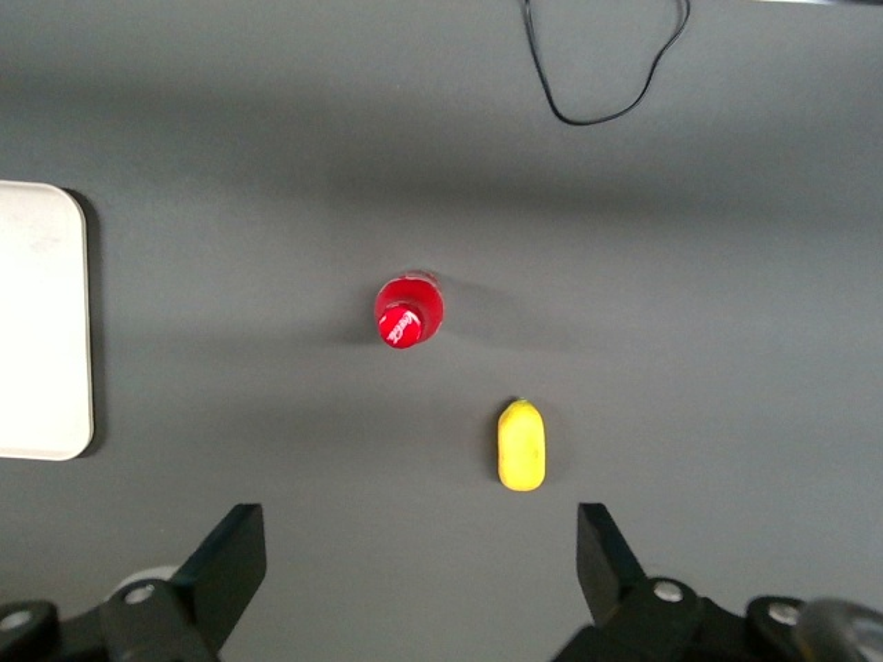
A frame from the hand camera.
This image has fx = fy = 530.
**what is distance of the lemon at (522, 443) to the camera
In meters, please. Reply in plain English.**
The distance from the camera to the lemon at (522, 443) is 0.481 meters.

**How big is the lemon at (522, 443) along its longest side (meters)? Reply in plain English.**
Measured along its longest side, the lemon at (522, 443) is about 0.086 meters.

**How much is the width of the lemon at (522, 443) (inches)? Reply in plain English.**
The lemon at (522, 443) is approximately 1.7 inches in width.

